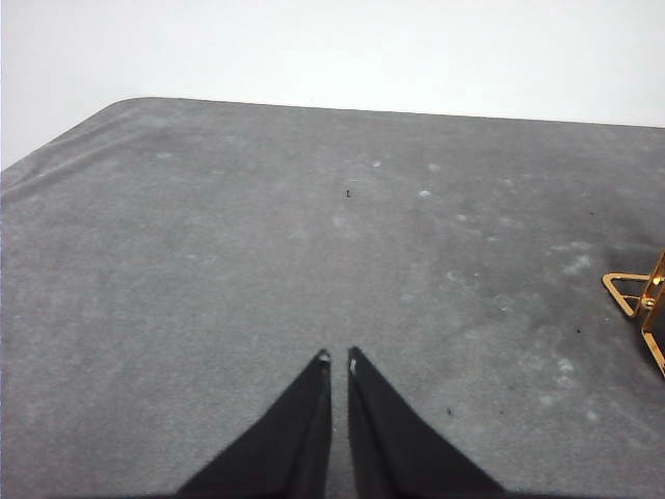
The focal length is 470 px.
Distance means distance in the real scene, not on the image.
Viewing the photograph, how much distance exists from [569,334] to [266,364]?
0.197m

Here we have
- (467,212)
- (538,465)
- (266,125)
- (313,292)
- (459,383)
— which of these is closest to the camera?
(538,465)

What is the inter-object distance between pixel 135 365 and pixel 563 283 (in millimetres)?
301

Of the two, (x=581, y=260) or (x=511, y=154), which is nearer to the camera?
(x=581, y=260)

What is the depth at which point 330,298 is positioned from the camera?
33.0cm

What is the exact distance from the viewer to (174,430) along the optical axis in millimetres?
238

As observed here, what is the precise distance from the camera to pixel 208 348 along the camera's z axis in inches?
11.25

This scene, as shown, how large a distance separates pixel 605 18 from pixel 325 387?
715mm

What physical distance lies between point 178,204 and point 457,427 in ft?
1.022

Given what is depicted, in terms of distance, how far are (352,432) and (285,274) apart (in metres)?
0.241

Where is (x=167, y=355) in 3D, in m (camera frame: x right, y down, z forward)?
(-0.102, 0.062, 0.280)

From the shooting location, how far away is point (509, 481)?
0.223m

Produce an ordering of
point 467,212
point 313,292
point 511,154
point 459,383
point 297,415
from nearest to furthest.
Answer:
1. point 297,415
2. point 459,383
3. point 313,292
4. point 467,212
5. point 511,154

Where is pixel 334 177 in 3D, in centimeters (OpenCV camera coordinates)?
(-0.7, -7.7, 50.0)

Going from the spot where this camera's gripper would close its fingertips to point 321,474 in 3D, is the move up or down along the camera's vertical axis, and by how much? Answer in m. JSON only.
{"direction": "down", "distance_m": 0.019}

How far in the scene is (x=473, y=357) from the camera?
28.9cm

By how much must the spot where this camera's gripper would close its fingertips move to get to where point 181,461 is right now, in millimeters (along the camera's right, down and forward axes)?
(-76, 71, 102)

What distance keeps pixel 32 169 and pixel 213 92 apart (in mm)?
291

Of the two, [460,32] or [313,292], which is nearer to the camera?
[313,292]

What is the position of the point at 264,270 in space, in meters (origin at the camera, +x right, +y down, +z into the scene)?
(-0.057, 0.016, 0.353)

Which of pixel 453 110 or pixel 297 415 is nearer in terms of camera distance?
pixel 297 415

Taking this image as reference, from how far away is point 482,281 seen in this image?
35.6 centimetres

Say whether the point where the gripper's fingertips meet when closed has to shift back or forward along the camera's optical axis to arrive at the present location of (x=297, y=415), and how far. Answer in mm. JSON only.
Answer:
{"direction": "back", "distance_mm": 34}

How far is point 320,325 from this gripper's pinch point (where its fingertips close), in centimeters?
18.4

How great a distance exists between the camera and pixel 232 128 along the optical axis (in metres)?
0.622

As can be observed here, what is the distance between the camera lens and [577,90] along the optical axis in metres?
0.676

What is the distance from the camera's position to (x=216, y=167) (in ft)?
1.657
